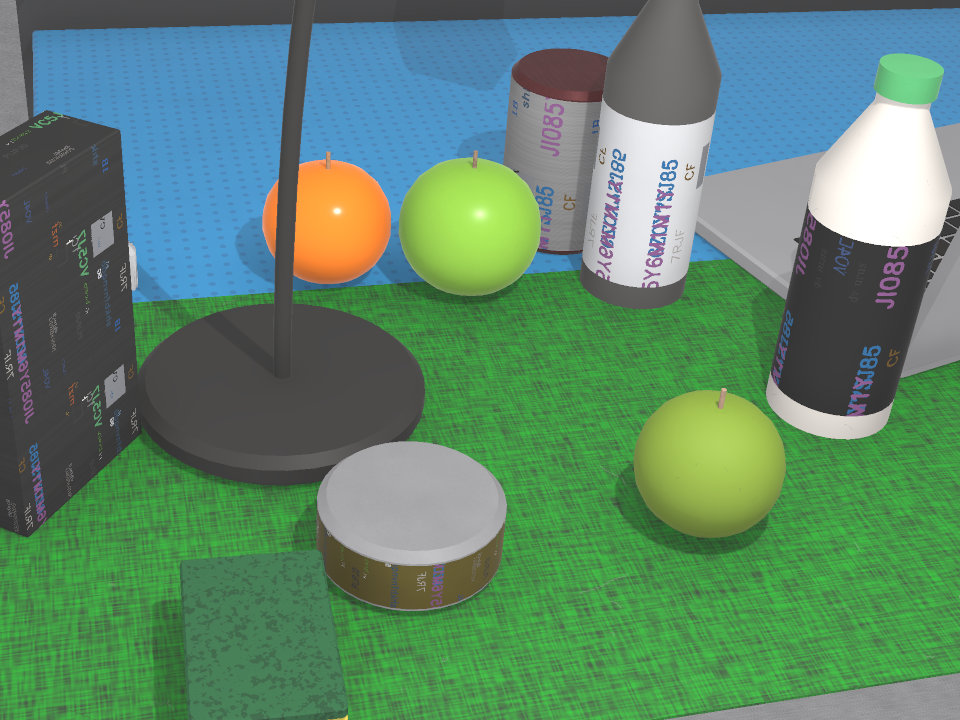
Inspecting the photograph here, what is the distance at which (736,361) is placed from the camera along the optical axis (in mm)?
825

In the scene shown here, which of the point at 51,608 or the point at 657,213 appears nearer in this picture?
the point at 51,608

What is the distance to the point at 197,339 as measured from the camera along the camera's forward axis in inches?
30.38

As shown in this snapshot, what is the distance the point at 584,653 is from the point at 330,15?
0.731 m

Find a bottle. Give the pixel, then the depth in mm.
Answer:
(863, 260), 711 mm

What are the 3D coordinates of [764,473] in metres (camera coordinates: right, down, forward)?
(0.129, 0.051, 0.661)

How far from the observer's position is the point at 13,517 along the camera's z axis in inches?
25.83

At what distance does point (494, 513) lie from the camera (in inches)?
25.35

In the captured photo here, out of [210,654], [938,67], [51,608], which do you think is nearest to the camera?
[210,654]

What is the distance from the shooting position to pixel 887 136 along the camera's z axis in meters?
0.692

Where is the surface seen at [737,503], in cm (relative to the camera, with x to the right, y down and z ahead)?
(11.6, 6.5, 65.8)

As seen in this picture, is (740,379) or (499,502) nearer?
(499,502)

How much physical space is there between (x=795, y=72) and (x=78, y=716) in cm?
83.5

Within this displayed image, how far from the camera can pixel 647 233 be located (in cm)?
83.6

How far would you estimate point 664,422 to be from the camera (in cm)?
67.3

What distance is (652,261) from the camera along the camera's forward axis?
84.6 centimetres

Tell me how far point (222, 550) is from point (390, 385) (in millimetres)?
134

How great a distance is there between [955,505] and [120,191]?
432 mm
